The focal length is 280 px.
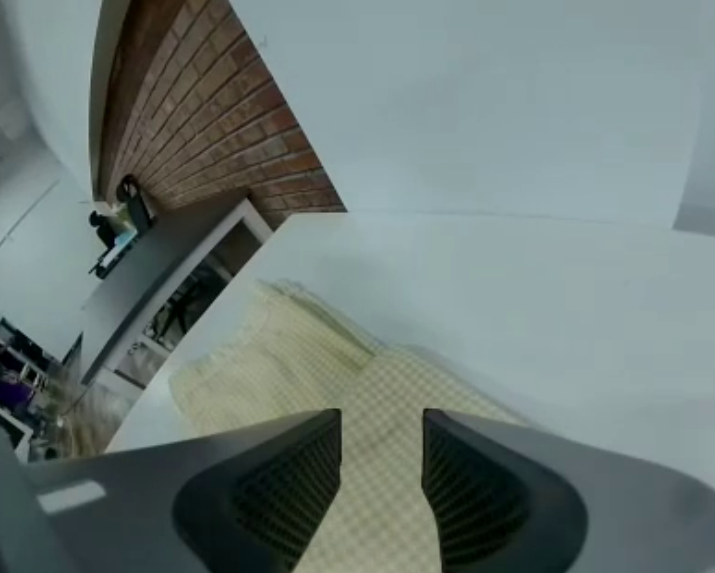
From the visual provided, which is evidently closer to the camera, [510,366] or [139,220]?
[510,366]

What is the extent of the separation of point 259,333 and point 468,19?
0.37 meters

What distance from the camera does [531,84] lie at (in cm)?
15.5

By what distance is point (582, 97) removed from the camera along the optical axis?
0.14 meters

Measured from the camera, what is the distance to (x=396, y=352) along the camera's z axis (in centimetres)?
22.6

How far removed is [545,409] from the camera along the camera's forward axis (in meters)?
0.15

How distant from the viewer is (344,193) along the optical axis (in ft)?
1.27

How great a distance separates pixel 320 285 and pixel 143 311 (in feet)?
2.36

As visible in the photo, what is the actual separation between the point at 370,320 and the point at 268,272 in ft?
0.72

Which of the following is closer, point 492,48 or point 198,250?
point 492,48

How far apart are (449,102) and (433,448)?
252 millimetres

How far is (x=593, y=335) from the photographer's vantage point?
0.521 feet

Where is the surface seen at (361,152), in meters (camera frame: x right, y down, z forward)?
(0.002, -0.158, 0.309)

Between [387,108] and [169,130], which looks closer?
[387,108]

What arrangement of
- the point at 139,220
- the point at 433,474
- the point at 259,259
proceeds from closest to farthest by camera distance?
the point at 433,474
the point at 259,259
the point at 139,220

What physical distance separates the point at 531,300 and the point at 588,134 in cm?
14.2

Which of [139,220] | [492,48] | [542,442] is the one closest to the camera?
[542,442]

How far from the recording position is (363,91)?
24.1cm

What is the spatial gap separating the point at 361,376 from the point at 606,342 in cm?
18.9

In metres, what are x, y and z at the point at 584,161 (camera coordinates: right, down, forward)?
(0.185, -0.102, 0.173)

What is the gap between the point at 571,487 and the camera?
1.79 inches

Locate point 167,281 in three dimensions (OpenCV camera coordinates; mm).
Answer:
(-589, -10, 788)

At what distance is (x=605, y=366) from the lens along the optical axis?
0.469ft
